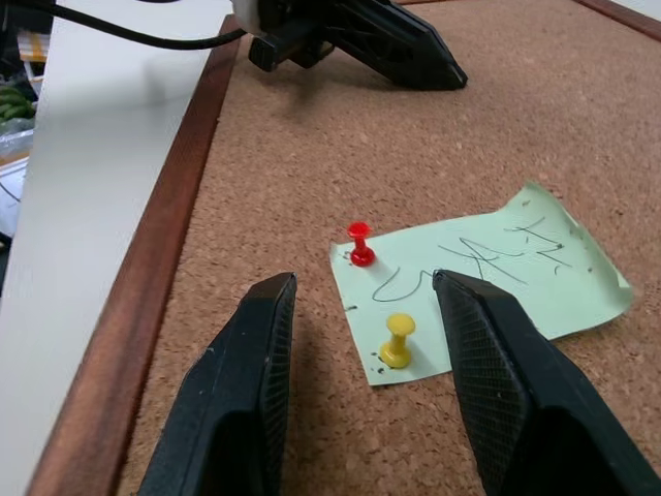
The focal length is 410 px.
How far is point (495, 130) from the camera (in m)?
0.178
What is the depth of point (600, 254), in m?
0.119
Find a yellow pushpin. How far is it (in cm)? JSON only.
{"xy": [394, 351], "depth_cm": 10.0}
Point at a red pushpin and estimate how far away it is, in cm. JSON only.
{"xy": [364, 257], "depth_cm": 12.6}
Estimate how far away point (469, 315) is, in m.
0.090
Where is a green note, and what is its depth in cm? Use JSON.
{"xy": [527, 247], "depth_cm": 12.6}
